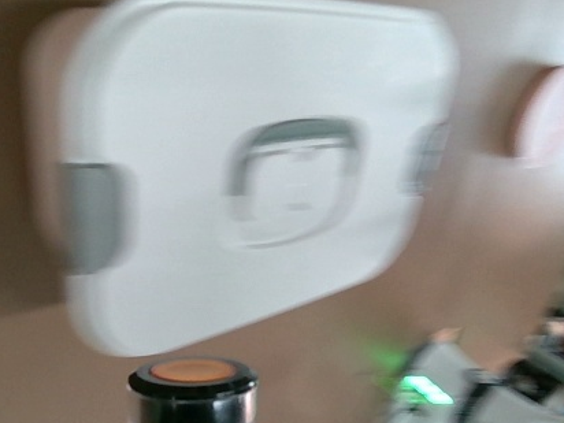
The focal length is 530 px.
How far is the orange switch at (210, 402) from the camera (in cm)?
14.2
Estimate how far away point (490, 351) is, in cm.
137.2
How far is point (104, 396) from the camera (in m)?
0.58
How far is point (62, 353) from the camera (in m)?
0.52
